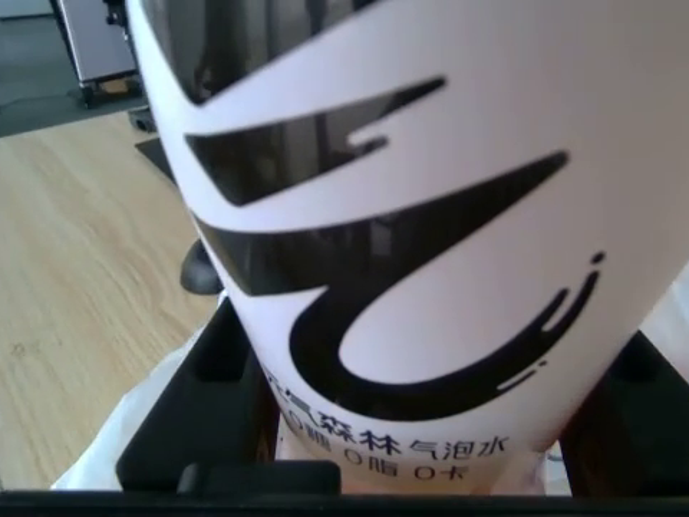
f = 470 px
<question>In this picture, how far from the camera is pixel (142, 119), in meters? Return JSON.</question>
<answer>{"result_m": 0.63}</answer>
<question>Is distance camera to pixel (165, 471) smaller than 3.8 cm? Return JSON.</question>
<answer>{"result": false}</answer>
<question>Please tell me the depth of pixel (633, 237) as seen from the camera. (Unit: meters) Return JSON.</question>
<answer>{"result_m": 0.05}</answer>
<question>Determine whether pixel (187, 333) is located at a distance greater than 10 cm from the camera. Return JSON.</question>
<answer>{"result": true}</answer>
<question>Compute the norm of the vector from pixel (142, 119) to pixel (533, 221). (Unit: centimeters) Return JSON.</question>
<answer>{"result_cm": 67}</answer>
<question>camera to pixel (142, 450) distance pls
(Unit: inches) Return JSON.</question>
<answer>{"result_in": 3}</answer>
